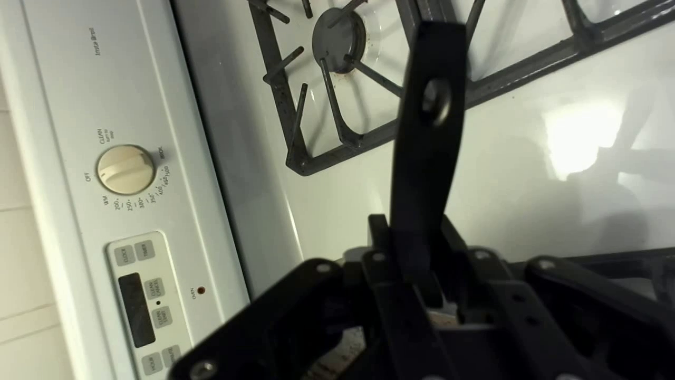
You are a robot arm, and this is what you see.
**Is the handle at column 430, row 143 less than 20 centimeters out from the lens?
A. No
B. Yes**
B. Yes

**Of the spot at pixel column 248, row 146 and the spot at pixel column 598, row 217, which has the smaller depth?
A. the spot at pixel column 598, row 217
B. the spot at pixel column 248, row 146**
A. the spot at pixel column 598, row 217

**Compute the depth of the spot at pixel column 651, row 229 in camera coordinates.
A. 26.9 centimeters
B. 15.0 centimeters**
A. 26.9 centimeters

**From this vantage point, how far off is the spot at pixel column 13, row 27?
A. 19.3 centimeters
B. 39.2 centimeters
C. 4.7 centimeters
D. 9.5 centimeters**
B. 39.2 centimeters

